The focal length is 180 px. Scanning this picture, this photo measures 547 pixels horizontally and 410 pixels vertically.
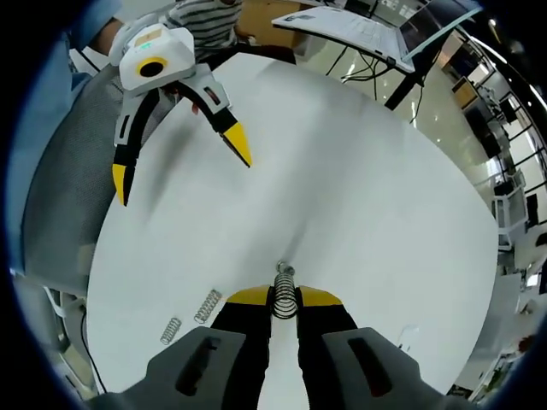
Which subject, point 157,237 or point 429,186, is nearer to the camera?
point 157,237

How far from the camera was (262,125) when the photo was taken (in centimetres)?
27.4

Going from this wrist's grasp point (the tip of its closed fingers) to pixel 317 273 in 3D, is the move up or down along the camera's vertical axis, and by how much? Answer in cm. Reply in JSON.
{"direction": "down", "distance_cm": 2.3}

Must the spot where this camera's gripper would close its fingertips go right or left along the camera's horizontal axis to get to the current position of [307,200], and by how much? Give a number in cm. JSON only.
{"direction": "right", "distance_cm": 3.3}

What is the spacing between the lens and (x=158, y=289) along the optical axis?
196 millimetres

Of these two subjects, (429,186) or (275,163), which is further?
(429,186)

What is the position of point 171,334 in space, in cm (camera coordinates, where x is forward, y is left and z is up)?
(17.3, 15.1, -17.3)

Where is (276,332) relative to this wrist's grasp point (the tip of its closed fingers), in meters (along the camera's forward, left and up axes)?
(0.076, 0.009, -0.102)

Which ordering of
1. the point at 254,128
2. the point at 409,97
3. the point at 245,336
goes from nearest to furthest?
the point at 245,336 → the point at 254,128 → the point at 409,97

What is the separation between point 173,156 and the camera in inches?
9.63

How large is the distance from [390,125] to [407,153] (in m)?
0.072

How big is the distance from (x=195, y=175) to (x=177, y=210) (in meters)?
0.057

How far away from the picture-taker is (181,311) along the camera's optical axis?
0.193 m

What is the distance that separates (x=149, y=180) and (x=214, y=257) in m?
0.163

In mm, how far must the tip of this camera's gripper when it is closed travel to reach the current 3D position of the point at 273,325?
120

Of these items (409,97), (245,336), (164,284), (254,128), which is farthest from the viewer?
(409,97)

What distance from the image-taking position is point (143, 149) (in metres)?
0.242

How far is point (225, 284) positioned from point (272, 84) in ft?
1.192

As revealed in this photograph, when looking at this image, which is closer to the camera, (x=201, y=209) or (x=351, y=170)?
(x=201, y=209)

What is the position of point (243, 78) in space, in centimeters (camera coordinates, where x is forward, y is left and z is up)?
(30.3, 7.8, 27.7)

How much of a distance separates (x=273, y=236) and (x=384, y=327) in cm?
24.0

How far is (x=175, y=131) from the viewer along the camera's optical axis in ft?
0.841

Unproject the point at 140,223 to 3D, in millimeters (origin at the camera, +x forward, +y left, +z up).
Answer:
(214, 211, -20)

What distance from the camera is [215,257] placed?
218mm

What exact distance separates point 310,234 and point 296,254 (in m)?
0.034

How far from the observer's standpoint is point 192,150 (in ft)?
0.821

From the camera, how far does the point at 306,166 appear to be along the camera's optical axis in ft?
0.865
